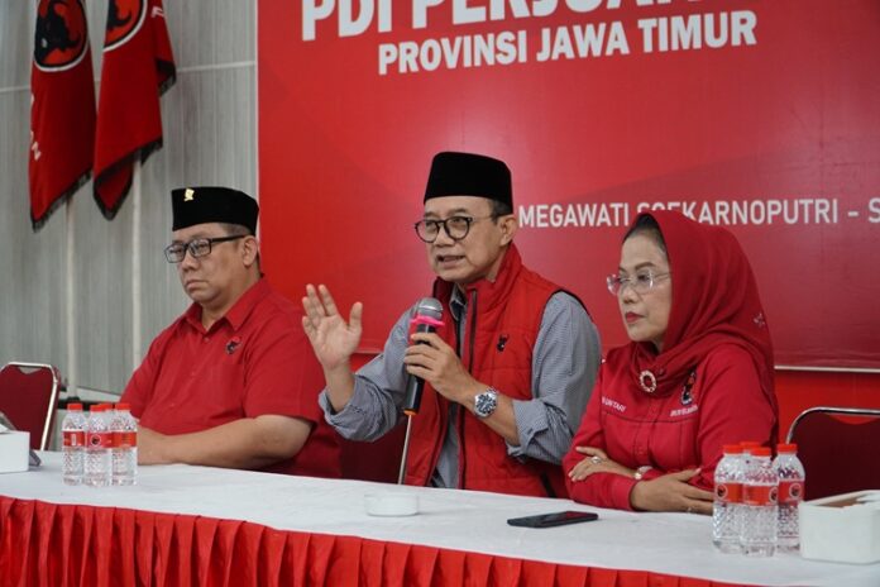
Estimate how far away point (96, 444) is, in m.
3.771
